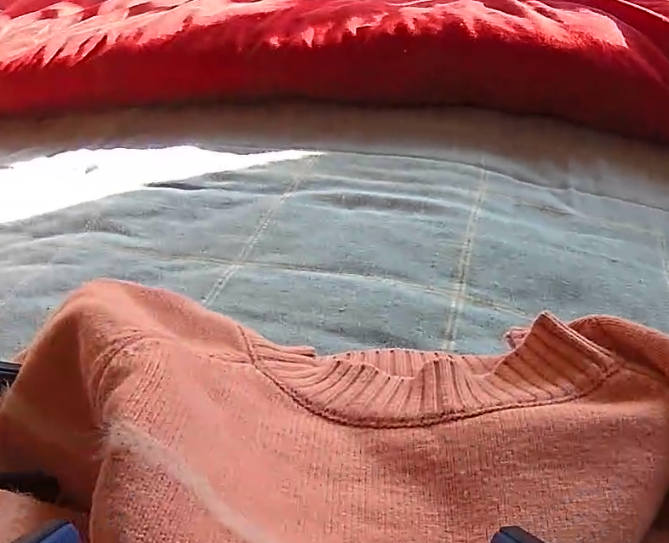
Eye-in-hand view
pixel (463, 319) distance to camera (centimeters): 38.7
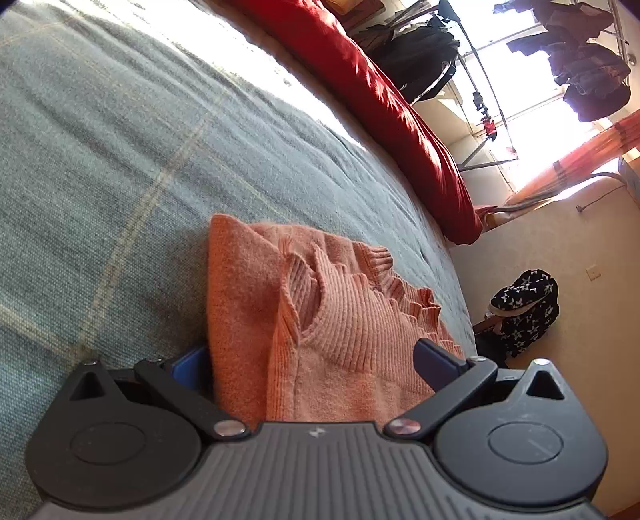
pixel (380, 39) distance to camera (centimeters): 135.4
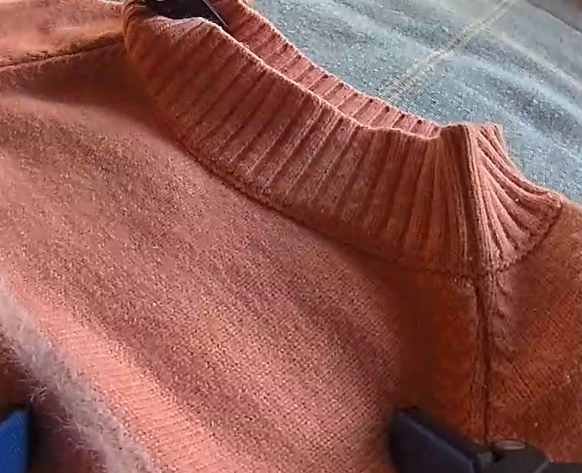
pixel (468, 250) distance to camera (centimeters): 15.6
